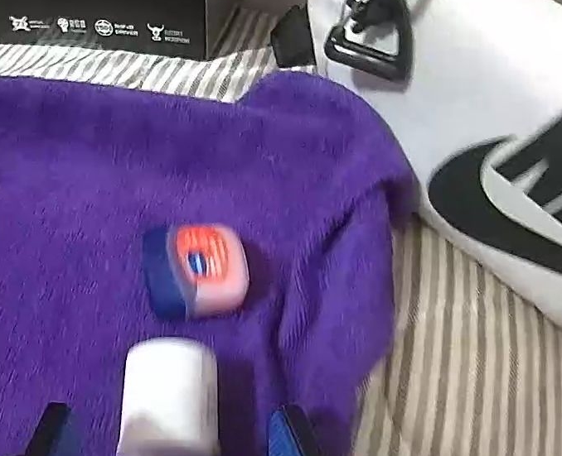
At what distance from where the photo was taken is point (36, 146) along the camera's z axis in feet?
0.718

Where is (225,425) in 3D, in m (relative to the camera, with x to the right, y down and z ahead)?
(-0.017, 0.063, 0.154)

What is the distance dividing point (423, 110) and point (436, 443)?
0.120 m

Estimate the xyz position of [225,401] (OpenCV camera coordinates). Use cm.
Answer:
(-1.7, 5.7, 15.9)

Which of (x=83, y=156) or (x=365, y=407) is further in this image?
(x=83, y=156)

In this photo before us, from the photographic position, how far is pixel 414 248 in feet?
0.726

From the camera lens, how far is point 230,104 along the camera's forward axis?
8.24 inches

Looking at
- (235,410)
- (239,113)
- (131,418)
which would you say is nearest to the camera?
(131,418)

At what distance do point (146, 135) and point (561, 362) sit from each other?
206 mm

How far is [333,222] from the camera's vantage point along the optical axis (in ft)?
0.606

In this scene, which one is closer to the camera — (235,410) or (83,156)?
(235,410)

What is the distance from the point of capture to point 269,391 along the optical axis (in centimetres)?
16.3

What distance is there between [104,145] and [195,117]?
0.144 ft

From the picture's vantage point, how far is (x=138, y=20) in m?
0.282

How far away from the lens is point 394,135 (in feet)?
0.648

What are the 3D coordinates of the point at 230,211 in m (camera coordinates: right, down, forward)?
(-0.020, -0.007, 0.208)

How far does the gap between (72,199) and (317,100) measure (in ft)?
0.371

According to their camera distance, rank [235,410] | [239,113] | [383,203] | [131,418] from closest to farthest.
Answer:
[131,418] < [235,410] < [383,203] < [239,113]

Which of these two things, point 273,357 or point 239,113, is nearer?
point 273,357

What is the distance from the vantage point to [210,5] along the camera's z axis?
277 millimetres

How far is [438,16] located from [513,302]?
4.86 inches

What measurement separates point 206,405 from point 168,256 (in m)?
0.057

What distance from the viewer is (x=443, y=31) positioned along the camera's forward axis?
16.6 cm
